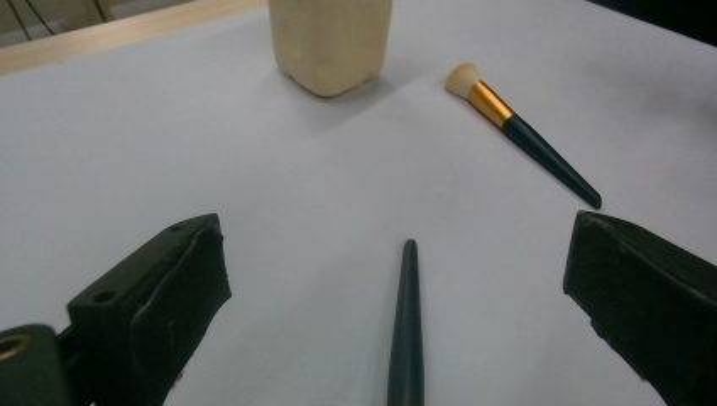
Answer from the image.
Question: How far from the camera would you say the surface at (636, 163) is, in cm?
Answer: 30.6 cm

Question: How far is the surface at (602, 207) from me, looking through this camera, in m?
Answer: 0.271 m

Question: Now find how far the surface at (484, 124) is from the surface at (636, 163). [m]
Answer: 0.130 m

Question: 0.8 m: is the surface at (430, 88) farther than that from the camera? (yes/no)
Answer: No

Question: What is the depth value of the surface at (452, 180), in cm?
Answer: 27.4 cm

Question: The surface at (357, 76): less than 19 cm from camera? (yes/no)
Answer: No

